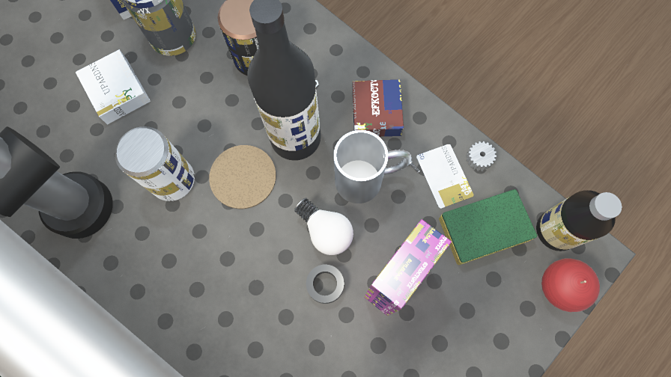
Q: Please tell me the depth of pixel [580, 226] as seen from the camera. Round it. Reply in plain English.
A: The camera is separated from pixel [580, 226] by 0.59m.
Q: I want the one farther from the camera, pixel [581, 242] or the box at [112, 87]. Reply in plain English.
A: Comparing how far pixel [581, 242] and the box at [112, 87] are from the camera, the farther is the box at [112, 87].
Q: how far is it the box at [112, 87] to pixel [589, 114]
Round it. Reply in plain English.
A: Measured in 3D, the distance from the box at [112, 87] to pixel [589, 114] is 1.54m.
Q: Estimate how far from the lens the coaster at [243, 176] is. Round it. Reply in plain English.
A: The coaster at [243, 176] sits 0.72m from the camera.
Q: How far into the scene is pixel [589, 114], counting from the camera? Round it. Reply in plain English.
A: Relative to the camera, pixel [589, 114] sits at a depth of 1.70m.
Q: What's the difference between how far pixel [575, 72] is and how far pixel [545, 265] is from the camera? Round it. Reply in plain English.
A: The depth offset of pixel [575, 72] relative to pixel [545, 265] is 1.07m.
Q: I'd like to know the distance between the coaster at [243, 176] and pixel [451, 152]. Round it. Reply in plain English.
A: The coaster at [243, 176] and pixel [451, 152] sit about 0.31m from each other.
